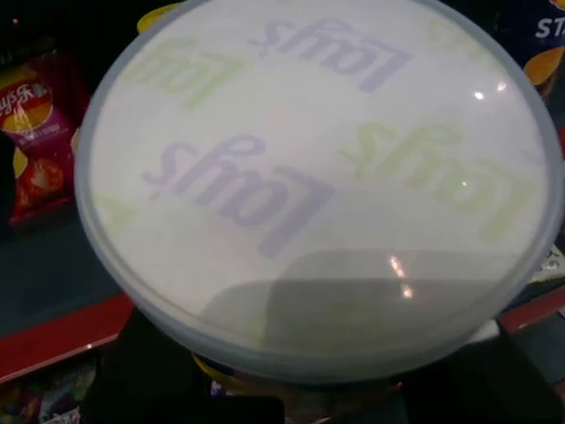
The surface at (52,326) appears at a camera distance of 37.0 centimeters.
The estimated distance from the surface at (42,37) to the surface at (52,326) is 34.9 centimeters.
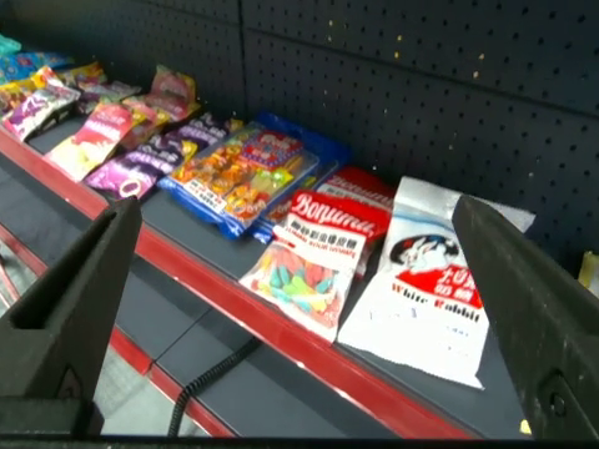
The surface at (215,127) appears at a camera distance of 69.9 centimeters.
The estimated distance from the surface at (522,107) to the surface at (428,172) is 14.5 centimeters.
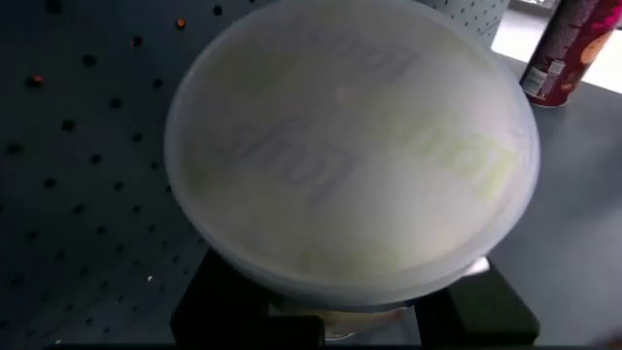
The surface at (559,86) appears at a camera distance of 38.8 centimeters.
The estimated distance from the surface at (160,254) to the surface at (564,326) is 33.2 centimeters.
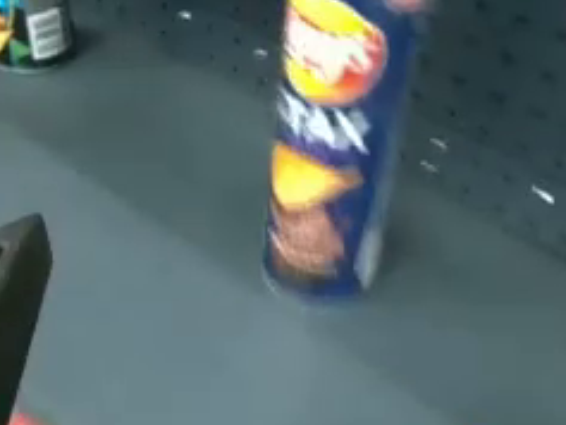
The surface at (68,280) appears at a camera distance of 44.6 centimeters.
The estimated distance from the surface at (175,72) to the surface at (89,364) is 28.4 centimeters.
